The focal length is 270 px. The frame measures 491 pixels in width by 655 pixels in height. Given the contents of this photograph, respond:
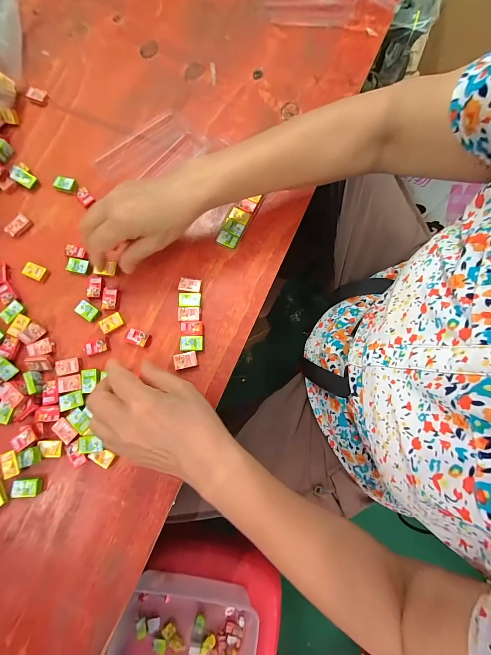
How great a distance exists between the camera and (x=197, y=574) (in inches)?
21.17

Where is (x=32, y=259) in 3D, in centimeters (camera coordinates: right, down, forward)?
(-26.0, -8.3, 33.5)

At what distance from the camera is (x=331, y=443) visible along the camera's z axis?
1.176 ft

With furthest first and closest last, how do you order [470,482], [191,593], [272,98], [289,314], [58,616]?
[289,314] > [191,593] > [272,98] > [58,616] > [470,482]

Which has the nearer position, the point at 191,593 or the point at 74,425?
the point at 74,425

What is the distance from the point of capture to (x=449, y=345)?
20.4cm

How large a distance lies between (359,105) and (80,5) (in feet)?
1.573

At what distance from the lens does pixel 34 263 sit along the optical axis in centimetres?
32.9

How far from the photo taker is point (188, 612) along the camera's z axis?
52.4cm

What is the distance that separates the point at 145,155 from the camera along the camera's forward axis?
36.6cm

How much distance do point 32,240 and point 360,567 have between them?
0.480 meters

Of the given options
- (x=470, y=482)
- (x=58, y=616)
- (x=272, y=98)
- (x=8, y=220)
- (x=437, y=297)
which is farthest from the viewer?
(x=272, y=98)

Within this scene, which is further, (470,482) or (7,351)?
(7,351)

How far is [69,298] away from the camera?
327 mm

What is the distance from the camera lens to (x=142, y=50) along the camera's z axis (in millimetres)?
399

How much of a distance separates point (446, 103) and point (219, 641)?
0.836 m

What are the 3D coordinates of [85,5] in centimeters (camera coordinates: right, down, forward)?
(-24.3, -48.8, 41.4)

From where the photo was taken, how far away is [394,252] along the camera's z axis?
1.478 ft

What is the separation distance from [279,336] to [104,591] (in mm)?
821

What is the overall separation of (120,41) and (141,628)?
3.192ft

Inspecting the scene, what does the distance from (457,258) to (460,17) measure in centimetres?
62.5

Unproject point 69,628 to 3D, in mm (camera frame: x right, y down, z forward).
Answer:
(-168, 286, 260)

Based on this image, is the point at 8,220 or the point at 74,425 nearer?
the point at 74,425
